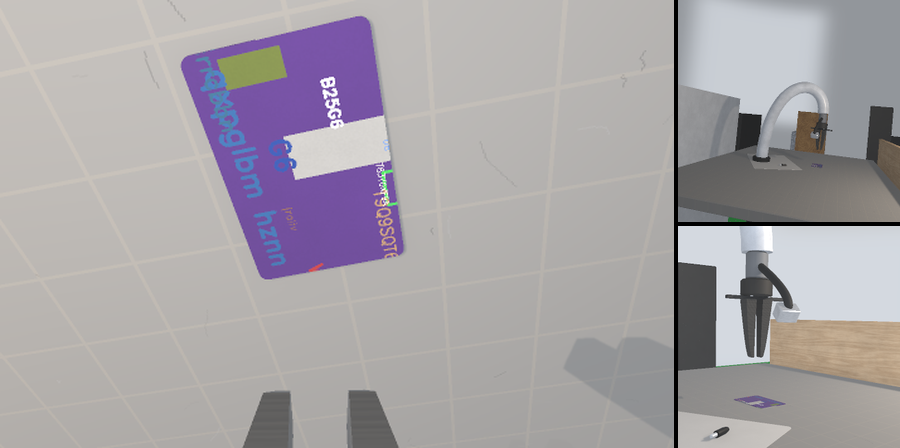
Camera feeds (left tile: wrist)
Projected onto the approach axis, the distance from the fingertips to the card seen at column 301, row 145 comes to 0.08 m.
